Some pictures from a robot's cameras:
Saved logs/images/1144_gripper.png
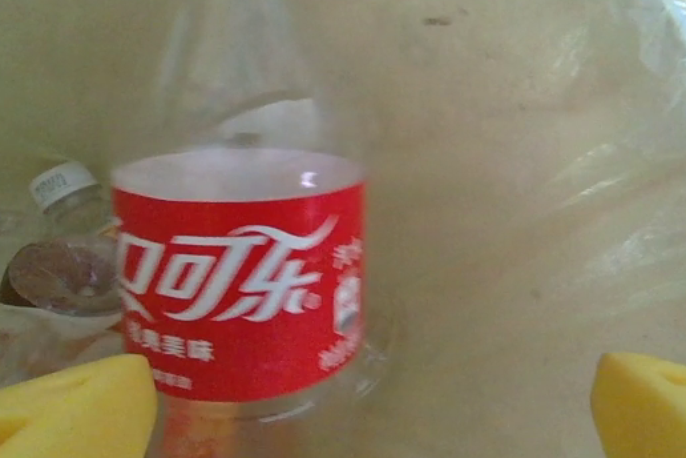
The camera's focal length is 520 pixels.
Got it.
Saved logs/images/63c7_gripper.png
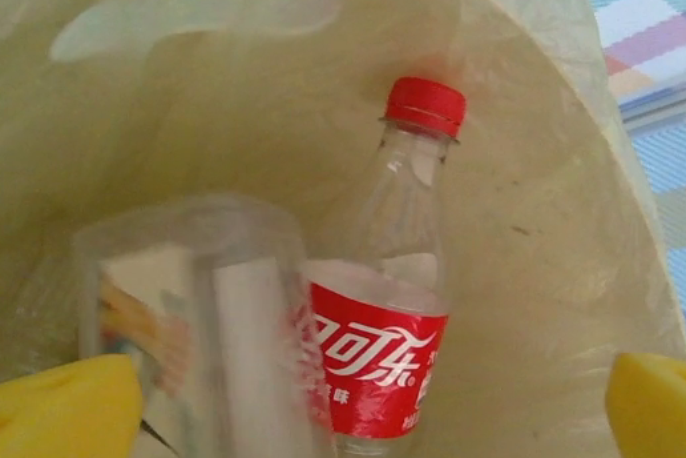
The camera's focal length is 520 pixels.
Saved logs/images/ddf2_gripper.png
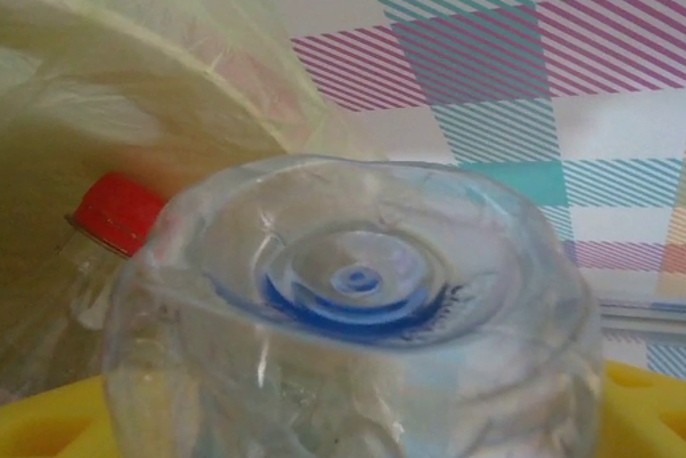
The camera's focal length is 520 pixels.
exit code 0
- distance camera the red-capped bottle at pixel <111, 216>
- 15.2 centimeters
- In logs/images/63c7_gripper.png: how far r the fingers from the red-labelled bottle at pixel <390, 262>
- 9.4 centimeters
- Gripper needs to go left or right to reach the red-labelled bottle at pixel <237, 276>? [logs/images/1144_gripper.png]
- left
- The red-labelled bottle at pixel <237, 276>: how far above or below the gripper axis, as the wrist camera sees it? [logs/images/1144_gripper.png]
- 0.7 centimeters up
